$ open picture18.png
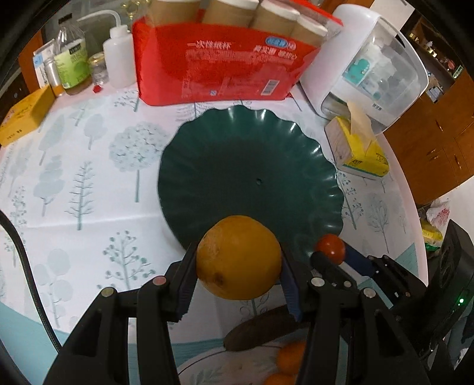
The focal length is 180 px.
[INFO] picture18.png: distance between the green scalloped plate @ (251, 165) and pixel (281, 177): 4.3 centimeters
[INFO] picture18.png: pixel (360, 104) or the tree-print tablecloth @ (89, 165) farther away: pixel (360, 104)
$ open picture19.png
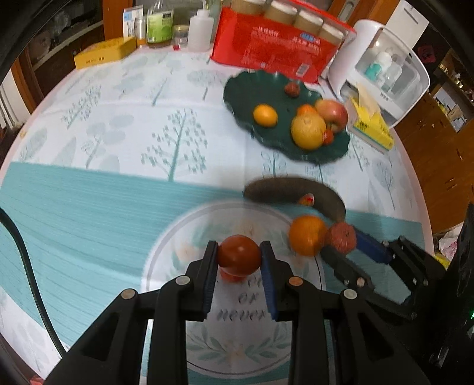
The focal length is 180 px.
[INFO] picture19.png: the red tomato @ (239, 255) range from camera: 10.8 centimeters
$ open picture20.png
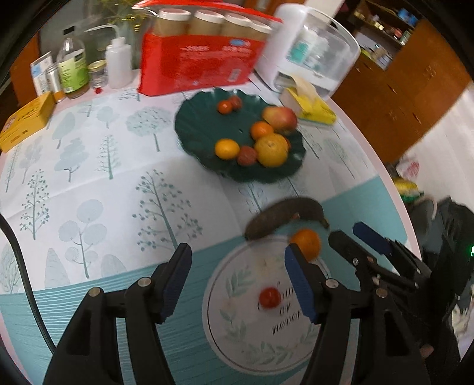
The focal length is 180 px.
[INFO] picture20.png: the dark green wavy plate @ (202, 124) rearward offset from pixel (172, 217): 7.7 centimeters
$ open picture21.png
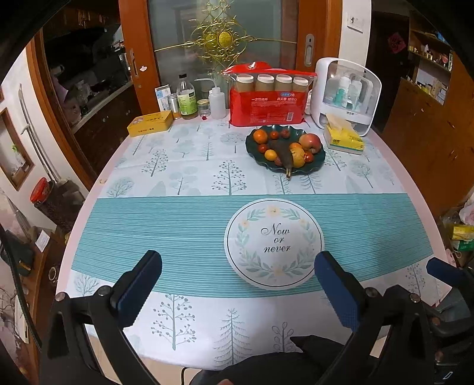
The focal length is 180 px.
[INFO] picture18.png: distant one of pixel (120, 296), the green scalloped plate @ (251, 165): the green scalloped plate @ (251, 165)
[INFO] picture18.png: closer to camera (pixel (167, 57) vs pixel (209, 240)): pixel (209, 240)
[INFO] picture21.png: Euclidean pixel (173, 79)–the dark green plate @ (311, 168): 68.7 centimeters
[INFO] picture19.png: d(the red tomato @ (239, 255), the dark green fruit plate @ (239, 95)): 26.8 centimeters
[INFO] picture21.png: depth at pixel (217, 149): 54.3 centimeters
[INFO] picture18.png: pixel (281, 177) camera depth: 23.9 centimeters
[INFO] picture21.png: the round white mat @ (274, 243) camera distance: 34.6 centimeters
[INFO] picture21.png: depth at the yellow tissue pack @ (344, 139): 49.9 centimeters
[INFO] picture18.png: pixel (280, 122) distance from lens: 26.0 centimeters
